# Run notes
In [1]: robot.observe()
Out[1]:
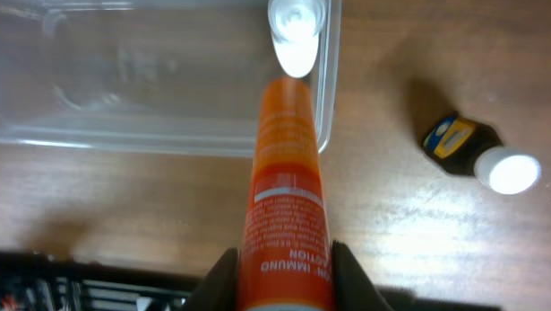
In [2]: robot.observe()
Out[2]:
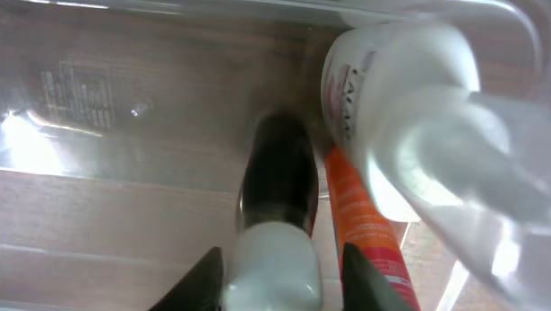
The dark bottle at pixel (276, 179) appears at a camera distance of 11.6 centimetres.
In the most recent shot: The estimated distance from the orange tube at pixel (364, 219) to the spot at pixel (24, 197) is 24.2 centimetres.
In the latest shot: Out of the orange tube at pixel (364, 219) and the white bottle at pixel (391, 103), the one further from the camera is the orange tube.
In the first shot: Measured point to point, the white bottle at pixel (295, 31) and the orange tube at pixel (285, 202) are 11.9 centimetres apart.
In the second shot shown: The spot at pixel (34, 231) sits 22.4 centimetres from the camera.
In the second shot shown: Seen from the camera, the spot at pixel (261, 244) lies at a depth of 8.6 centimetres.
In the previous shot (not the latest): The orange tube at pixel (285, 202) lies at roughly 10.1 centimetres from the camera.
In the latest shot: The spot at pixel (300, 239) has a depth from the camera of 9.0 centimetres.
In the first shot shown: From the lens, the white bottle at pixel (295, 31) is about 17.6 centimetres away.
